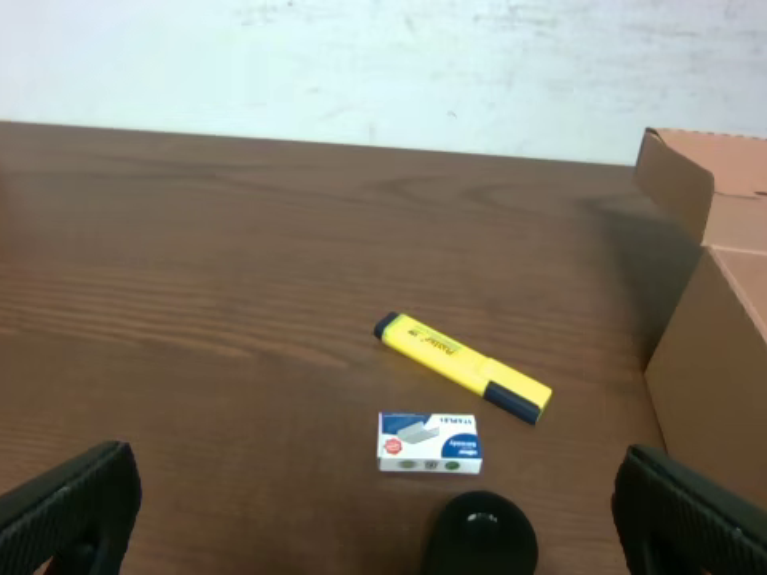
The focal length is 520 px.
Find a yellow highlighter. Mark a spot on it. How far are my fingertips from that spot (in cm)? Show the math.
Where the fingertips would meet: at (368, 472), depth ≈ 9.5 cm
Yellow highlighter: at (464, 363), depth ≈ 31.6 cm
Forward = object depth - fingertip depth = 31.6 - 9.5 = 22.1 cm
Right of the fingertips ≈ 5.6 cm
Down from the fingertips ≈ 1.2 cm
Straight-line distance = √(forward² + right² + down²) = √(22.1² + 5.6² + 1.2²) = 22.8 cm
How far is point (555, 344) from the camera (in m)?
0.352
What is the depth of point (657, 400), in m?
0.306
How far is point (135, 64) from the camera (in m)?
0.582
